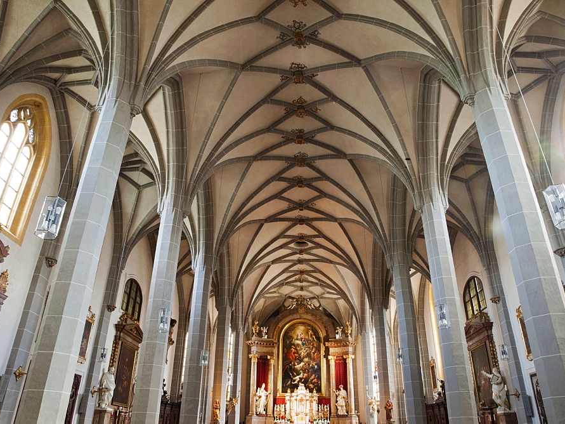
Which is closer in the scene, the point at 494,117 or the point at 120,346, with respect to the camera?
the point at 494,117

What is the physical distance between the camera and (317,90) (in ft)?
51.5

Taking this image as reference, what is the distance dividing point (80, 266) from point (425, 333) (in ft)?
66.2

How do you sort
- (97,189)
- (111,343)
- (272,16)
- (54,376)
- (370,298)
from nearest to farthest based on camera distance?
(54,376) < (97,189) < (272,16) < (111,343) < (370,298)

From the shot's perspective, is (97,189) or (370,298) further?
(370,298)

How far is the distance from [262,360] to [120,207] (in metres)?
18.6

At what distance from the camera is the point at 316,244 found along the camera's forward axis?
2593 cm

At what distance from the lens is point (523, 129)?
13.6 metres

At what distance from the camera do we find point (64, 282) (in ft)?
25.0

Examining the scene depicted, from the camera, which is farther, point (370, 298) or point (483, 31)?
point (370, 298)

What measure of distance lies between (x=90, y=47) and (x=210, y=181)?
8602mm

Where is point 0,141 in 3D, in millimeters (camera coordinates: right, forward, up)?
(-7515, 12407, 1871)

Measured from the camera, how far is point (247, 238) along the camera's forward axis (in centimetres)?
2405

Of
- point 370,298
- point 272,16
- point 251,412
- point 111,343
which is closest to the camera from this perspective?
point 272,16

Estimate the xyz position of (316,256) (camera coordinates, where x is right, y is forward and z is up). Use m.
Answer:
(2.00, 27.50, -2.63)

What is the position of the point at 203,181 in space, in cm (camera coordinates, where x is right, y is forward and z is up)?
(-258, 1508, 98)

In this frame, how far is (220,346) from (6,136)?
12383 mm

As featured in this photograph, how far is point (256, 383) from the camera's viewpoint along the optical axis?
32.1 m

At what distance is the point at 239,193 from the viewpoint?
64.9ft

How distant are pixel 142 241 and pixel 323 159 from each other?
941 cm

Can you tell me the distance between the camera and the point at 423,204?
1356 cm

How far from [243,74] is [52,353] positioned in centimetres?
1031

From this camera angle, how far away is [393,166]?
15.2 metres
